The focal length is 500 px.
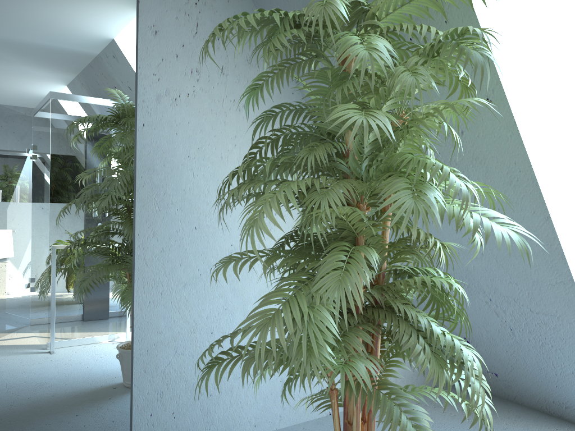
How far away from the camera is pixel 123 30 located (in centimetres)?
218

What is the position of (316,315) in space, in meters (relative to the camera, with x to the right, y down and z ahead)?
(0.07, 0.24, 1.20)

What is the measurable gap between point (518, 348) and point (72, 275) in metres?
2.32

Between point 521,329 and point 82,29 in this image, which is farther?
point 521,329

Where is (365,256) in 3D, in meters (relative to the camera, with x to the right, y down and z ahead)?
(0.24, 0.13, 1.52)

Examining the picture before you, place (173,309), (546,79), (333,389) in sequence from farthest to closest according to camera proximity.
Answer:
(173,309) > (546,79) > (333,389)

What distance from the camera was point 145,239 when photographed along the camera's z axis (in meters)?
2.24

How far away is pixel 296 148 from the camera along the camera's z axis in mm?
1811

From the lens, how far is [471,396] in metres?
1.31

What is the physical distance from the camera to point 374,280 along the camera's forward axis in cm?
160

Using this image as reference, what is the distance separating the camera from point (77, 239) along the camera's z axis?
209cm

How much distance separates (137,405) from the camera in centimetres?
223

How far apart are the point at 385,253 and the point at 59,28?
1.61m

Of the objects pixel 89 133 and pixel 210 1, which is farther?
pixel 210 1

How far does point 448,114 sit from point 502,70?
32cm

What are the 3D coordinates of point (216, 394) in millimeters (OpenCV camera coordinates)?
(-350, 880, 2450)

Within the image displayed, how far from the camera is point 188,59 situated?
7.68ft

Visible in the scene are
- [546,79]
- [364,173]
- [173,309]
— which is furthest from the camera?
[173,309]

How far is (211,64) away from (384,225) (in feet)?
4.44

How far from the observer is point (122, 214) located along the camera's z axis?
219 centimetres

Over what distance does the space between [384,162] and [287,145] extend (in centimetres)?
38

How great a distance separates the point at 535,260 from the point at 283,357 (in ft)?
4.89

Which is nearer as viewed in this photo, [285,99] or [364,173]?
[364,173]
